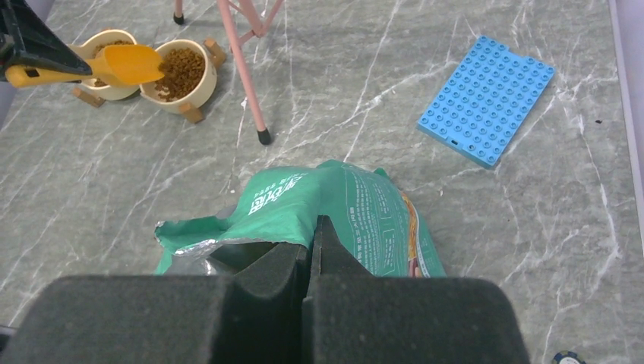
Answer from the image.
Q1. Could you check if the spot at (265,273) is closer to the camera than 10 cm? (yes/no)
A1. yes

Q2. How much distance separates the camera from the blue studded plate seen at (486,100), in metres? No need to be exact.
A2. 0.50 m

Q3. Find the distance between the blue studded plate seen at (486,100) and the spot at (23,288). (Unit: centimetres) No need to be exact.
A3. 81 cm

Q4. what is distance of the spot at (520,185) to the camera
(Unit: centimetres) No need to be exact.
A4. 48 cm

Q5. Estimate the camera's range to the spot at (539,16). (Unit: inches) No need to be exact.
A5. 22 in

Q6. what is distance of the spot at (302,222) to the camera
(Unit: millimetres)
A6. 122 mm

